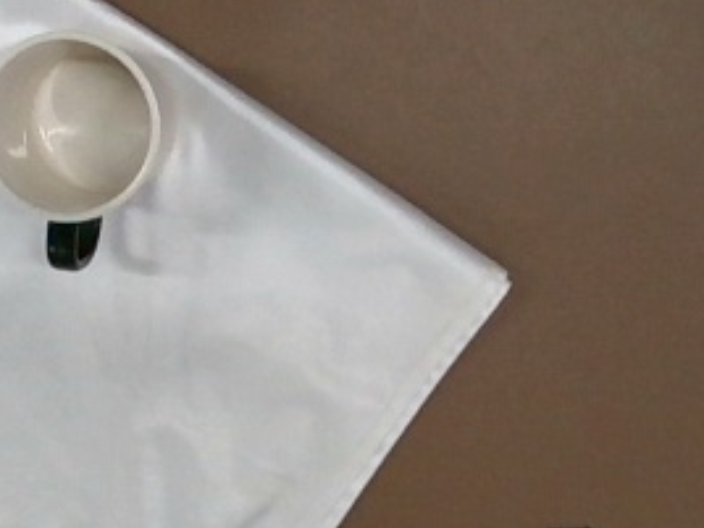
**If the robot turned its wrist camera as little as possible so that the white mug just slipped out of view, would it turn left or right?**
right

**Pushed sideways the long way to the frame's border, which border does the white mug hit, left or right?**
right

